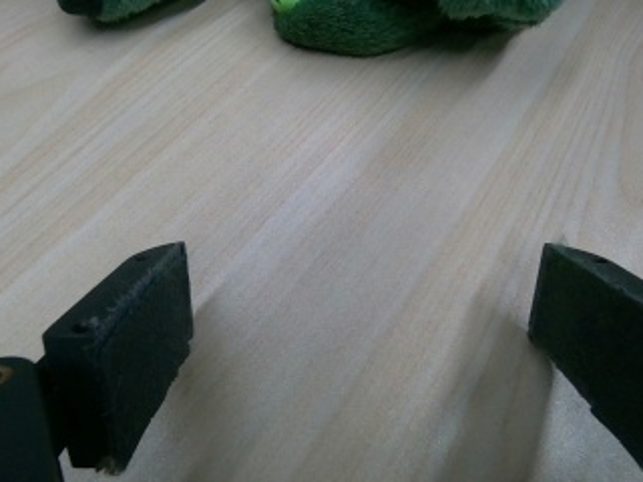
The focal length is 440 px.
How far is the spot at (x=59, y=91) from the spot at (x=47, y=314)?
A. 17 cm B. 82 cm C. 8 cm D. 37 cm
C
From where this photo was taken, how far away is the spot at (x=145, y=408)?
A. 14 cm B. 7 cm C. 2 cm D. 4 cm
B
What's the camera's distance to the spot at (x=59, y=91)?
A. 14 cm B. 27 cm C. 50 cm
A
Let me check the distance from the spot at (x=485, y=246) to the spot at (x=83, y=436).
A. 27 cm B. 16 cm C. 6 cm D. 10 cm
D
